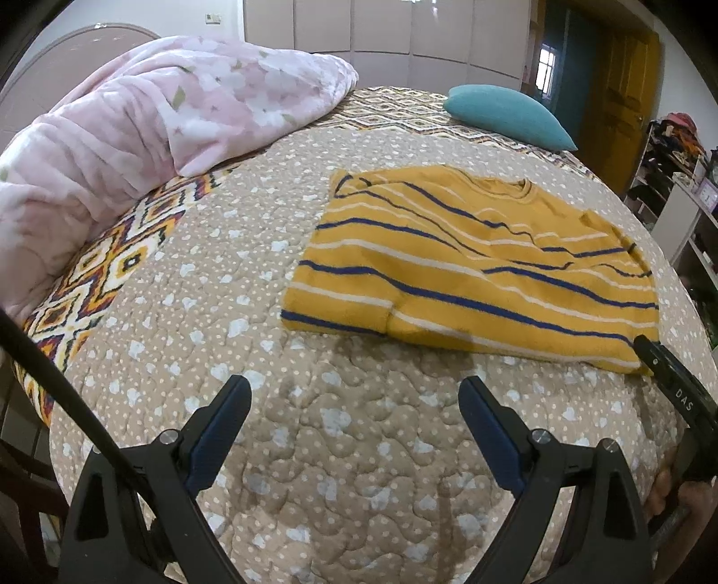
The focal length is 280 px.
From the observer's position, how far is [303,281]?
186 millimetres

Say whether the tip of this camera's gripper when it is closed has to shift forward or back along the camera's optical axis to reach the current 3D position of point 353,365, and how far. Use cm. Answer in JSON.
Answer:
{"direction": "forward", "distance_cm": 4.4}

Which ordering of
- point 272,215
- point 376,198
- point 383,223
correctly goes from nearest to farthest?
point 383,223, point 376,198, point 272,215

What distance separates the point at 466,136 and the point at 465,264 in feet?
1.88

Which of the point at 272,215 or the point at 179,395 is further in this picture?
the point at 272,215

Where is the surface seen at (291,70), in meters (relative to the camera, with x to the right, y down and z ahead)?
(-0.144, -0.523, 0.452)

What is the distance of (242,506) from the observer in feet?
0.35

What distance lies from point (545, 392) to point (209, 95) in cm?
59.2

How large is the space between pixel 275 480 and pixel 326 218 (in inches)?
7.66

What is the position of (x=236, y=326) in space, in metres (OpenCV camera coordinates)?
(-0.087, 0.019, 0.189)

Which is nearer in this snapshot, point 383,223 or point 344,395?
point 344,395

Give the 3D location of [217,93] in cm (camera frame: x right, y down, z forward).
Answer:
(-23.9, -36.1, 33.4)

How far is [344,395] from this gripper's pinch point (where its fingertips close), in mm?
36

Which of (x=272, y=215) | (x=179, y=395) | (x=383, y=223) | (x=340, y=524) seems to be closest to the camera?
(x=340, y=524)

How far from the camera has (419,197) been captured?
23.9cm

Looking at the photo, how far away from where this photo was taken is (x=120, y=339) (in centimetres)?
17.2

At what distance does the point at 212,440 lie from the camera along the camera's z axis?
7.1 centimetres

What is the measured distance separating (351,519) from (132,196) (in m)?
0.54

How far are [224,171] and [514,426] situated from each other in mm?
500

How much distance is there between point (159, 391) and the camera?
145mm

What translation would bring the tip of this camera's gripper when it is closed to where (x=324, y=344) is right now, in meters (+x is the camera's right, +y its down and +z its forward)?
(-0.020, -0.005, 0.054)

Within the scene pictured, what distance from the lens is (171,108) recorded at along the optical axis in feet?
0.94

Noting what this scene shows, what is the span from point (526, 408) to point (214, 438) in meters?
0.18

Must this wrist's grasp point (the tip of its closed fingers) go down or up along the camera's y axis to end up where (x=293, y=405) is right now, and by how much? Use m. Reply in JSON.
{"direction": "down", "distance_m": 0.027}

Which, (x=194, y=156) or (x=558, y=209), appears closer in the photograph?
(x=558, y=209)

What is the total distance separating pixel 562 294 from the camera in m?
0.16

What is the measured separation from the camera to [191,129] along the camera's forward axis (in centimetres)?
32.3
